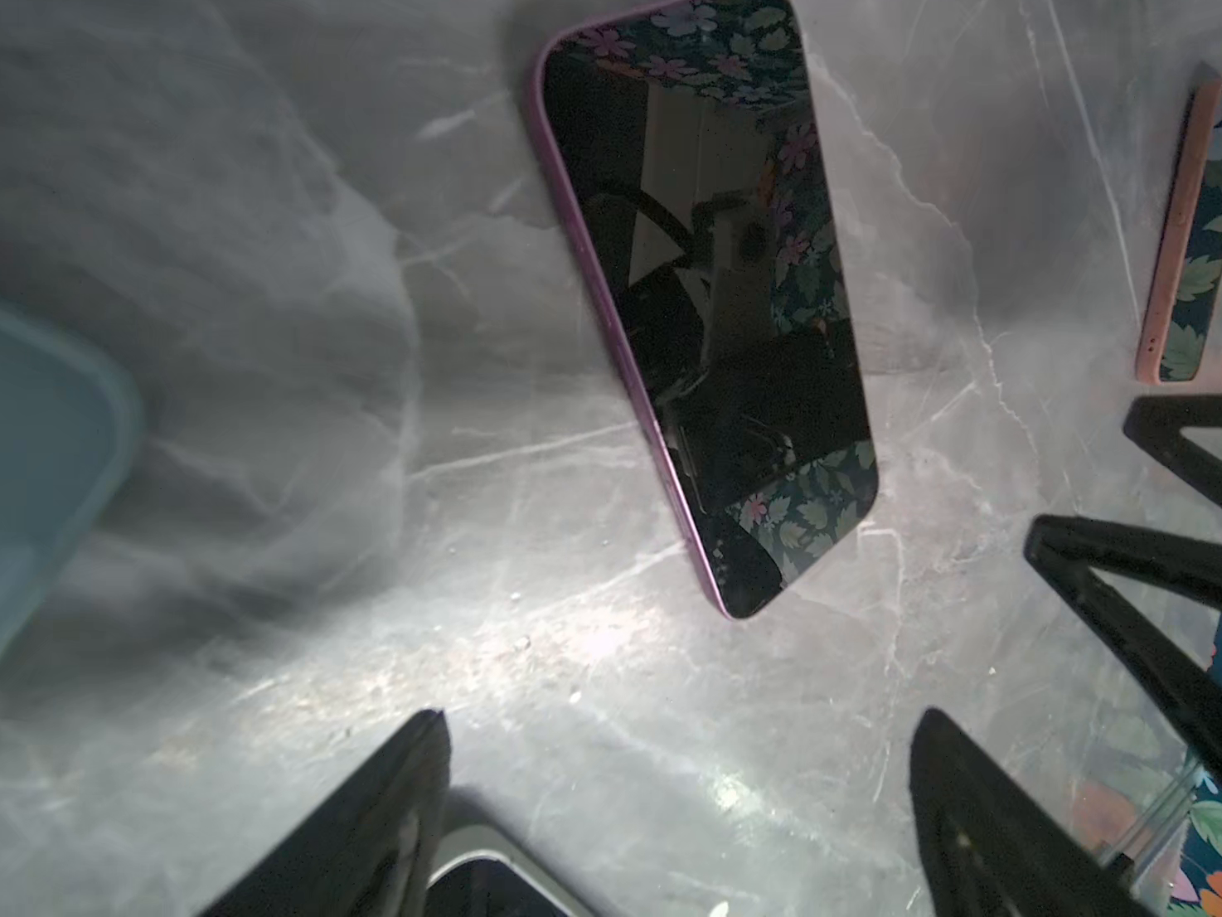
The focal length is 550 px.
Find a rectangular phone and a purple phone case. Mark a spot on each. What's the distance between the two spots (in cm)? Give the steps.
Rectangular phone: pixel (669, 96), depth: about 12.0 cm
Purple phone case: pixel (547, 147), depth: about 11.3 cm
Offset in the image plane: about 2.8 cm
Depth offset = 12.0 - 11.3 = 0.7 cm
Straight-line distance = sqrt(offset in the image plane^2 + depth offset^2) = sqrt(2.8^2 + 0.7^2) = 2.9 cm
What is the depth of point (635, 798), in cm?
16.3
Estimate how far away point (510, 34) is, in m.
0.109
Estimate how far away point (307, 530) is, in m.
0.105
